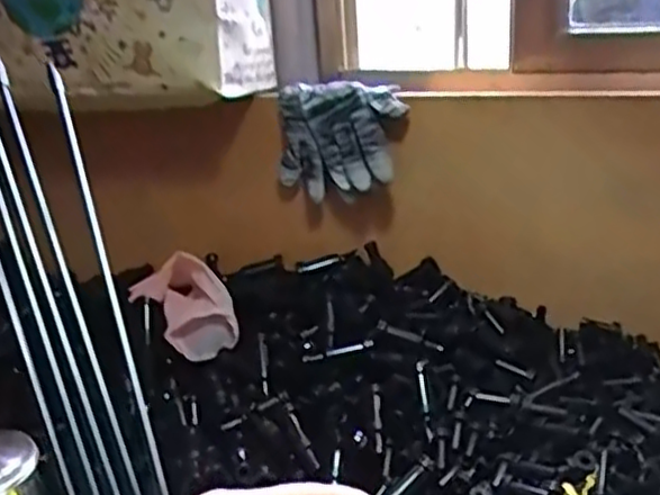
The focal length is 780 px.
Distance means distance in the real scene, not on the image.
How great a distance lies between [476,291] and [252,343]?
9.19 inches

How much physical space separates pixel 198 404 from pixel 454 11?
0.56 meters

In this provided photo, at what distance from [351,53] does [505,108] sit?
25.4 centimetres

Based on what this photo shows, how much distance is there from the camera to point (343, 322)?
762mm

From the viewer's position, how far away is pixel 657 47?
2.771 feet

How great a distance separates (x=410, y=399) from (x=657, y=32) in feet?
1.65

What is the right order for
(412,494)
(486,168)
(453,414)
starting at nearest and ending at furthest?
(412,494)
(453,414)
(486,168)

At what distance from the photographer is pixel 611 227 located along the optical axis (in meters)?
0.77

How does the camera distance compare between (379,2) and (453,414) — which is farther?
(379,2)

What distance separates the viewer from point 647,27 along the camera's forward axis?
82.0cm

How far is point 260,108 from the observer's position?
813mm

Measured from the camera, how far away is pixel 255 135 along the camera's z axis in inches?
32.42

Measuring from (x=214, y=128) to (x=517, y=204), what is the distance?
12.67 inches

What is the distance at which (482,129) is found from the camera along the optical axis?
736 mm

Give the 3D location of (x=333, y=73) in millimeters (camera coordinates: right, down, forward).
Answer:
(4, -193, 867)

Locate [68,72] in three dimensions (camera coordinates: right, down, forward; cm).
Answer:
(-25.1, -16.8, 76.4)

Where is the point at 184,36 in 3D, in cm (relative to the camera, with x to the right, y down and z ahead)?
(-13.3, -19.4, 72.4)

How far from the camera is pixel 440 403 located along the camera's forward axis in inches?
26.62

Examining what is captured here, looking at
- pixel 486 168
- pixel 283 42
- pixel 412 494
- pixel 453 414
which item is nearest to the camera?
pixel 412 494

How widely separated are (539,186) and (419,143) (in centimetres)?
12.4

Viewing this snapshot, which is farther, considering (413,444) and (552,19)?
(552,19)

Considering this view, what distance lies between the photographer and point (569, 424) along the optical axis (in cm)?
64.5

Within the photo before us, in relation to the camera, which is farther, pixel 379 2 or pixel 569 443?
pixel 379 2
